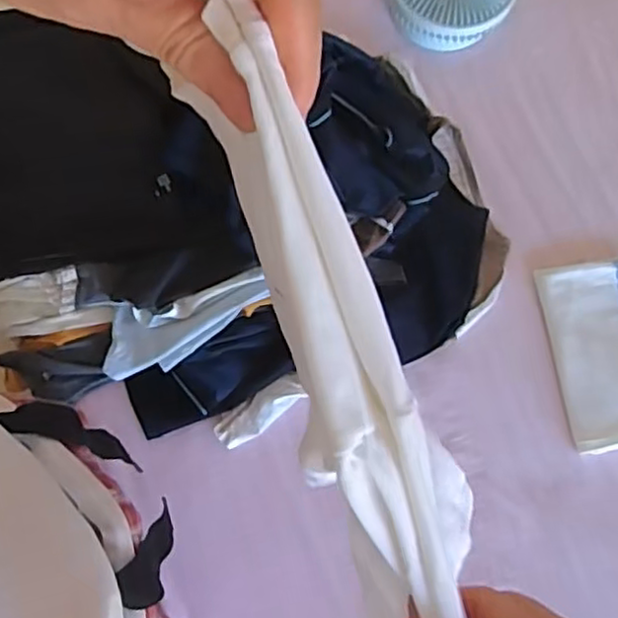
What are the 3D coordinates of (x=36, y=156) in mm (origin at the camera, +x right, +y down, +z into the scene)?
(-382, -212, 935)

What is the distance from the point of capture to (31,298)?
864 mm

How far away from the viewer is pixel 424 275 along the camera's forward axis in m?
0.960

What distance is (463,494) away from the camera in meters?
0.372

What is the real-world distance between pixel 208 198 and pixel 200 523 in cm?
41.7

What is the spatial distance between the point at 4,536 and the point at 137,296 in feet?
1.860

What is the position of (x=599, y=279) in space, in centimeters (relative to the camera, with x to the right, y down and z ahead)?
(38.6, -3.6, 95.6)

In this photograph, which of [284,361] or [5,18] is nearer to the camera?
[284,361]

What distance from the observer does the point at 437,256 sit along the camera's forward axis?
0.963m

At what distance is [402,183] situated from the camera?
33.99 inches

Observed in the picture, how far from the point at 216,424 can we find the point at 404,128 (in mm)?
442

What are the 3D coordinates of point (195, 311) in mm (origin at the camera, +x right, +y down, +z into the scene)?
(-144, 4, 852)

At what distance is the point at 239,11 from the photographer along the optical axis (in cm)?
18.6

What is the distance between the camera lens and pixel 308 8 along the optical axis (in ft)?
0.597

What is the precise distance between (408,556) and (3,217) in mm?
849

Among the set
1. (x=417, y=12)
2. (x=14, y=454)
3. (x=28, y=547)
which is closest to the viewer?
(x=28, y=547)

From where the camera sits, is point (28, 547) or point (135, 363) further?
point (135, 363)

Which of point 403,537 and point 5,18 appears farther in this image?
point 5,18

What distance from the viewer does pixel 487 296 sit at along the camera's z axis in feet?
3.077

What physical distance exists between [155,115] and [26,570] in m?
0.727

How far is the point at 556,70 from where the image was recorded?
1.104 m

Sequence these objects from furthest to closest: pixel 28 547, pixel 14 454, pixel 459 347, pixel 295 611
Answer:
1. pixel 459 347
2. pixel 295 611
3. pixel 14 454
4. pixel 28 547

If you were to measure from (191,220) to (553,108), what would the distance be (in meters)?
0.600
